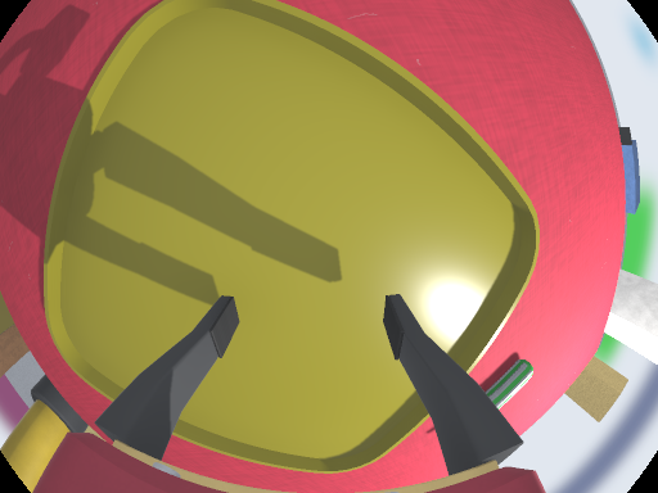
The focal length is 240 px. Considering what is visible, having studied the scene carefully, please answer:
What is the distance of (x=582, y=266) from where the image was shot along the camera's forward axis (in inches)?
7.01

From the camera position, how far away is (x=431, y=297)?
13.4 centimetres

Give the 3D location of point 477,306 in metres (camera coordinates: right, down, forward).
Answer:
(0.104, 0.042, 0.144)

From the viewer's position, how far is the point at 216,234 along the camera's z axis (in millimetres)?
106

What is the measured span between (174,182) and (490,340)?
8.56 inches

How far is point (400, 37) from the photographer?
3.84 inches

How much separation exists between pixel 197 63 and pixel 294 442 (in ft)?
0.86

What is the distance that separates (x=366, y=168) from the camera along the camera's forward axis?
11.0 centimetres

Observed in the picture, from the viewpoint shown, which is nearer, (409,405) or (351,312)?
(351,312)

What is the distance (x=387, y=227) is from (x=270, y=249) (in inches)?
2.31

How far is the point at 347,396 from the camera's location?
0.468ft

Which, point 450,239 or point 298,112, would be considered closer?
point 298,112

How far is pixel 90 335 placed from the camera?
0.10m

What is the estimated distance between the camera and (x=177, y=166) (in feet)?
0.31

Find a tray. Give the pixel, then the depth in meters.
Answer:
[279,222], 0.110 meters

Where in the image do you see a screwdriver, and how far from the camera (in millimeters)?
[510,383], 164 millimeters

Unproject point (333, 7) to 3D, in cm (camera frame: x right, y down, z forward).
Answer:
(0.3, -13.5, 8.8)

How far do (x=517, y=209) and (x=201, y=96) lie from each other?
201mm
